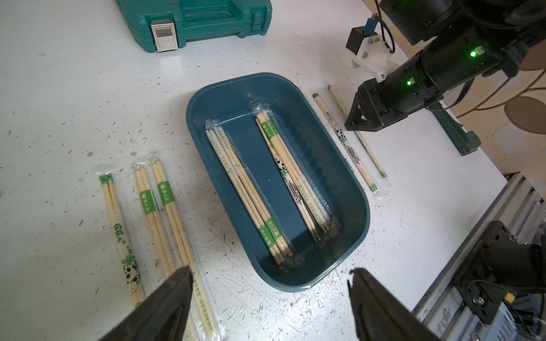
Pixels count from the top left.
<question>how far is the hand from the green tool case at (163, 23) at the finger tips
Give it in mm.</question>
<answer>about 348 mm</answer>
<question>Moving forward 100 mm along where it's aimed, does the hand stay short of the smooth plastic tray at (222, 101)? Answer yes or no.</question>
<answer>yes</answer>
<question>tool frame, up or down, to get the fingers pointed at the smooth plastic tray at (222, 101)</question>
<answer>up</answer>
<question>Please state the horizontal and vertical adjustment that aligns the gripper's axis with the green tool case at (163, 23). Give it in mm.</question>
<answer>left: 158 mm; up: 141 mm</answer>
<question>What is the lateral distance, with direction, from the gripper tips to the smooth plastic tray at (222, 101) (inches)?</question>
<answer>left: 2.7 in</answer>
